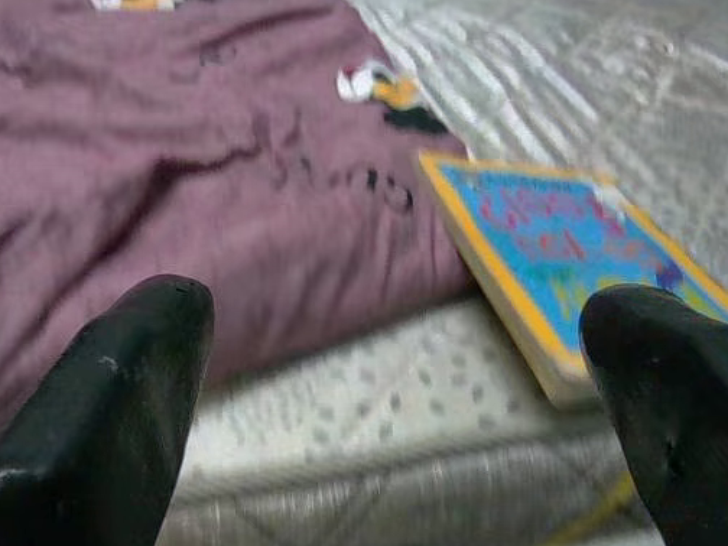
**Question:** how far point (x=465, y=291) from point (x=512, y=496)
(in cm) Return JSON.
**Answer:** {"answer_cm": 11.1}

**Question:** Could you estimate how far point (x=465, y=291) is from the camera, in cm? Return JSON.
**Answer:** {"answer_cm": 32.6}

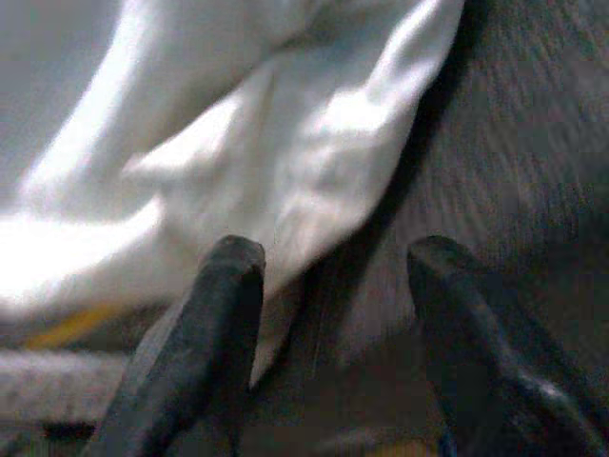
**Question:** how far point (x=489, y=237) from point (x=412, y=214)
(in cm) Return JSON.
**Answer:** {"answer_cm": 2.9}

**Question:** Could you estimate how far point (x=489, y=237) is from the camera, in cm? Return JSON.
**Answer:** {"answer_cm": 11.6}

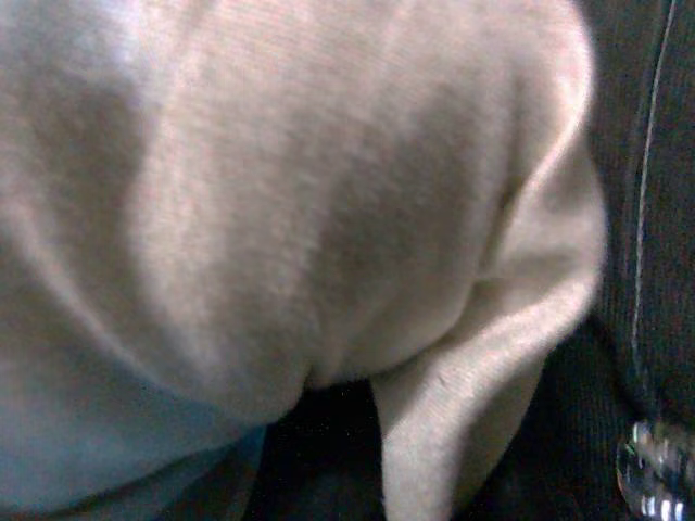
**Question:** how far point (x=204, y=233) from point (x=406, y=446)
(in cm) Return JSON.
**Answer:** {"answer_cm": 4.0}

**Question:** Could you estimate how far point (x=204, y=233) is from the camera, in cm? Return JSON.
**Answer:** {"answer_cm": 5.7}

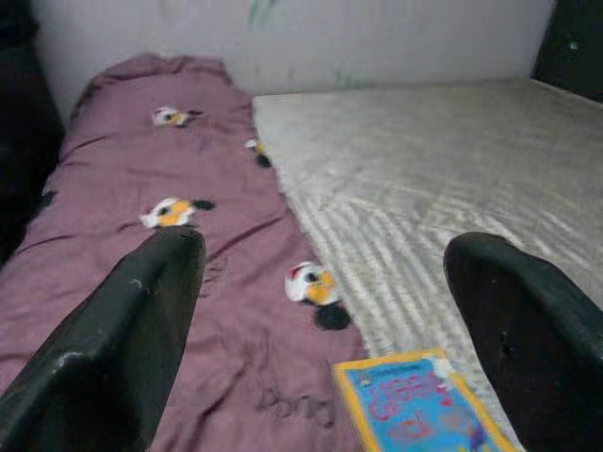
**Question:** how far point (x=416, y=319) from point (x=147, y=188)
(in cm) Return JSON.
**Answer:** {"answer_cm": 57.6}

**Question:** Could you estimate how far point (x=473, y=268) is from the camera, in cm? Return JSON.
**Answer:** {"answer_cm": 8.9}

